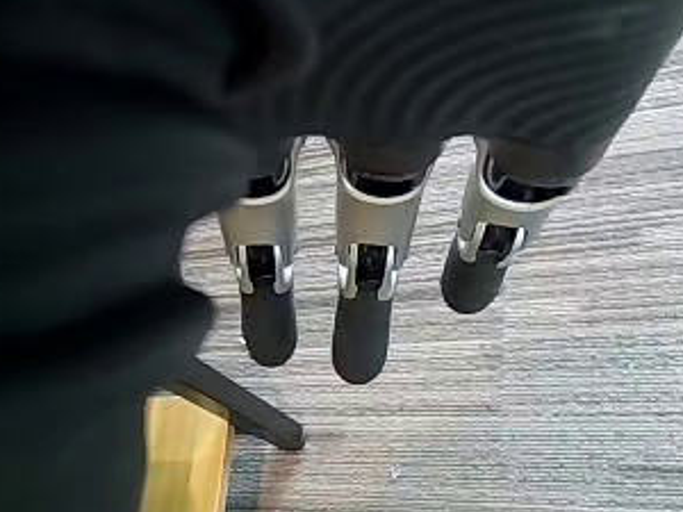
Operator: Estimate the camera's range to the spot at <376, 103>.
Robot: roughly 7.5 cm
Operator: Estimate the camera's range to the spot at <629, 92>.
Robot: roughly 8.9 cm
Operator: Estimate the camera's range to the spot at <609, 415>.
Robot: roughly 56.1 cm
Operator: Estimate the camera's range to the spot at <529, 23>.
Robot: roughly 6.7 cm
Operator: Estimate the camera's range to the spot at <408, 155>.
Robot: roughly 10.6 cm
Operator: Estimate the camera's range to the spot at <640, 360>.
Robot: roughly 57.3 cm
